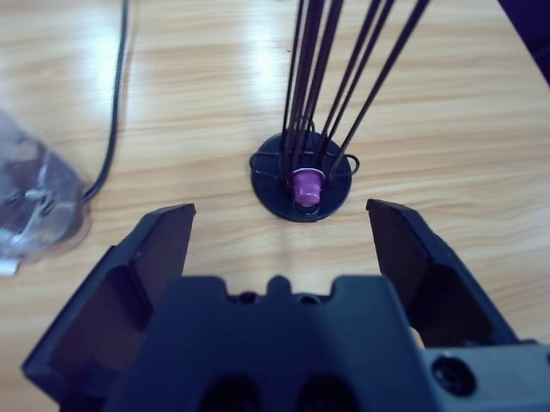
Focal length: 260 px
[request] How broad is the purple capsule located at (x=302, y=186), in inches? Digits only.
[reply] 1
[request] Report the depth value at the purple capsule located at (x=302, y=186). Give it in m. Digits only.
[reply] 0.24
